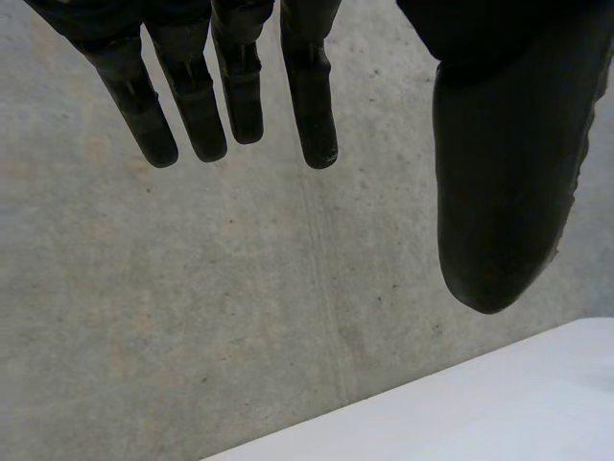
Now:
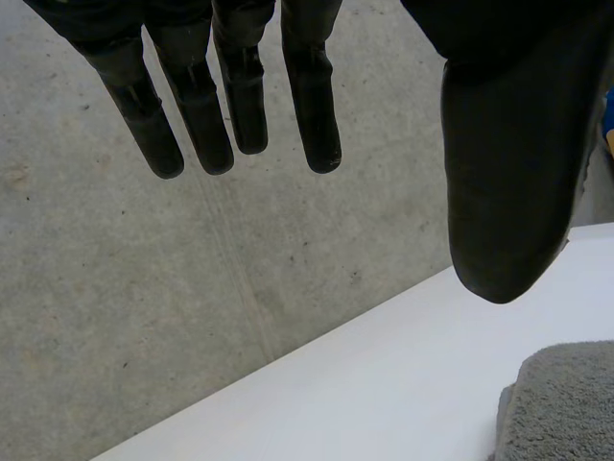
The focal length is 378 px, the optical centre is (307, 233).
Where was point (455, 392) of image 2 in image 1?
out of view
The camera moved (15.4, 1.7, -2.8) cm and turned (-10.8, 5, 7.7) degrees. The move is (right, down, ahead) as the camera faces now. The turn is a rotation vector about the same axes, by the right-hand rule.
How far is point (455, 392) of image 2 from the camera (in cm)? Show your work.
Match in image 1: out of view, so can't triangulate
Depth by eye: about 37.7 cm
